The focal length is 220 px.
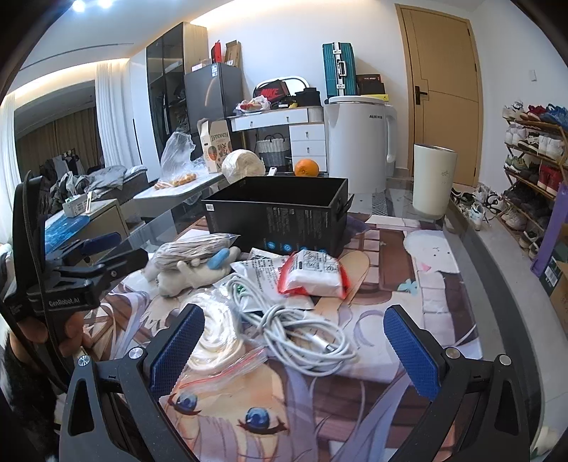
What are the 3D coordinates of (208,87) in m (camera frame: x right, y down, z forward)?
(-0.929, -1.709, 1.752)

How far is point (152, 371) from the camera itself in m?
0.055

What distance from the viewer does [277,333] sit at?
6.06 inches

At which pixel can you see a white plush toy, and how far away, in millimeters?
(192, 274), 219 millimeters

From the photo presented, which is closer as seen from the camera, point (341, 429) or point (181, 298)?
point (341, 429)

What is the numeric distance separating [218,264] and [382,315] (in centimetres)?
17.7

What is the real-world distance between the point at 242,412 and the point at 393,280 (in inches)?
7.70

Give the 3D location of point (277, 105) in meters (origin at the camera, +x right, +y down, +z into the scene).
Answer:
(-0.168, -1.402, 1.841)

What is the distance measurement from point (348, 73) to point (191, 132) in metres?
1.862

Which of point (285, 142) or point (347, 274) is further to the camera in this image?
point (285, 142)

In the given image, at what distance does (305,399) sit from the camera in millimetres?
125

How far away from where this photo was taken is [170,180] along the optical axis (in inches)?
43.31

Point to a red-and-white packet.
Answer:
(312,274)

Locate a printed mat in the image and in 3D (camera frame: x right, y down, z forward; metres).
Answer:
(426, 284), at (0.146, 0.043, 0.207)

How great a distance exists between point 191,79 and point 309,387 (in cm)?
279.3

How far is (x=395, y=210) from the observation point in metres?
0.383

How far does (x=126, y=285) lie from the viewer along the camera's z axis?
0.238m

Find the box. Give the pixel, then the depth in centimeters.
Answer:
[280,217], 23.7 centimeters

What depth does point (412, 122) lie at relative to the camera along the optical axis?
180.1 centimetres

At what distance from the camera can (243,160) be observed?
573mm

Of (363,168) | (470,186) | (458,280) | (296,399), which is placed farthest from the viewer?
(470,186)
